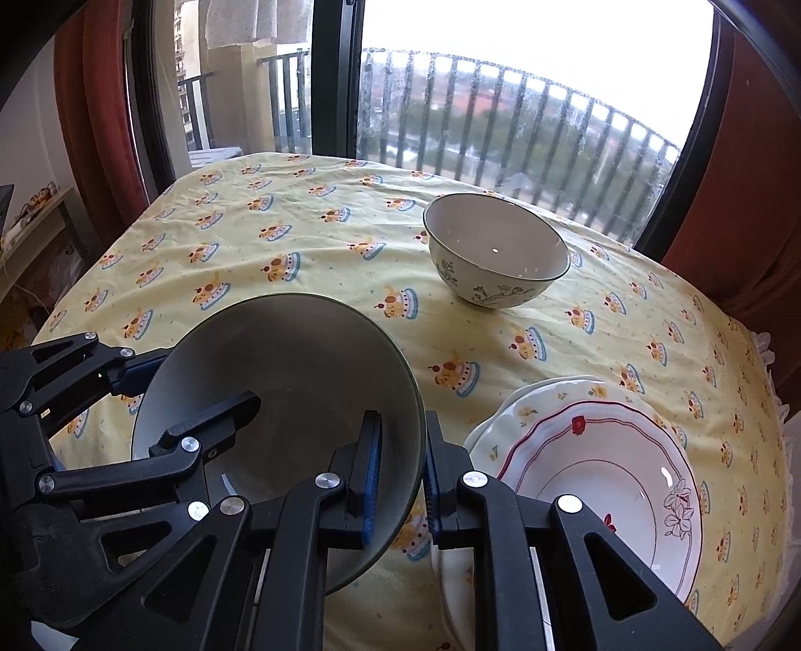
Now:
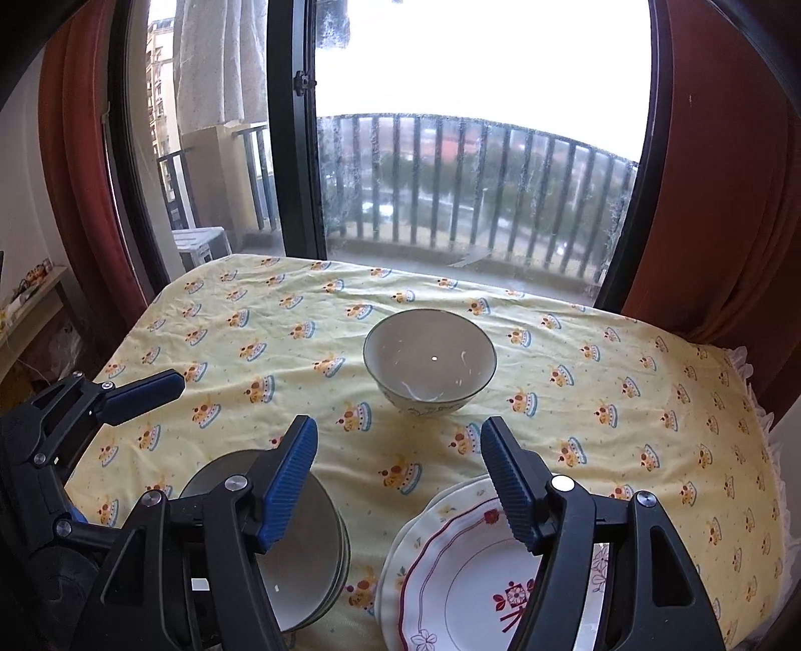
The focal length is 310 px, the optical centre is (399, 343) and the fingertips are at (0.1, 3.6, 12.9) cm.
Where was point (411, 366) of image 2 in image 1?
[473, 249]
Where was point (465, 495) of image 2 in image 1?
[545, 397]
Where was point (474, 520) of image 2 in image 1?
[560, 426]
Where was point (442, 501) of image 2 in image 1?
[519, 402]
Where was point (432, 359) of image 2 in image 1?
[493, 250]
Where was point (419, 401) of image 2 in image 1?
[496, 274]
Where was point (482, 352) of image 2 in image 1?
[553, 245]
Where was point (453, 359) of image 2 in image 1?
[520, 250]
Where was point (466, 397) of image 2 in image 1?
[543, 282]
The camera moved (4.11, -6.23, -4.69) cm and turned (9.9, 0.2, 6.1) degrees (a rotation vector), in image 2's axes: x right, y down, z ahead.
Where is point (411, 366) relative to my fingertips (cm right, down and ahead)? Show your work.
Same point in image 1: (473, 249)
Lens distortion: small
Corrected for the turn = (473, 249) rotated by (-9.9, -0.2, -6.1) degrees = (462, 298)
Shift in y = 298 − 366 = -68 px
Pixels from centre = 298 − 343 = -45 px
Depth = (focal length × move down − pixels from centre × move ahead) / shift = (310 × (-6.23) − (-45) × (-4.69)) / (-68) = (-1931.3 − 211.05) / (-68) = -2142.35 / (-68) = 31.5 cm
Right of the camera = (x − centre x) × depth / focal length = (411 − 399) × 31.5 / 310 = 1.2 cm
Down from the camera = (y − centre y) × depth / focal length = (366 − 343) × 31.5 / 310 = 2.3 cm
From the fingertips = (right, down, depth) − fingertips = (1.2, 2.3, 31.5) − (0.1, 3.6, 12.9) = (1.1, -1.3, 18.6) cm
Is that point where the fingertips would close? no
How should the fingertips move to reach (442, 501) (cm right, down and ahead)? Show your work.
Same point in image 1: (519, 402)
Lens distortion: large, but it has little effect on this depth
Corrected for the turn = (519, 402) rotated by (-9.9, -0.2, -6.1) degrees = (532, 446)
Shift in x = 532 − 442 = 90 px
Pixels from centre = 532 − 399 = 133 px
Depth = (focal length × move right − pixels from centre × move ahead) / shift = (310 × 4.11 − 133 × (-4.69)) / 90 = (1274.1 − (-623.77)) / 90 = 1897.87 / 90 = 21.1 cm
Right of the camera ≈ 3.3 cm
Down from the camera ≈ 12.0 cm
From the fingertips = (right, down, depth) − fingertips = (3.3, 12.0, 21.1) − (0.1, 3.6, 12.9) = (3.2, 8.4, 8.2) cm
Is that point where the fingertips would close? no
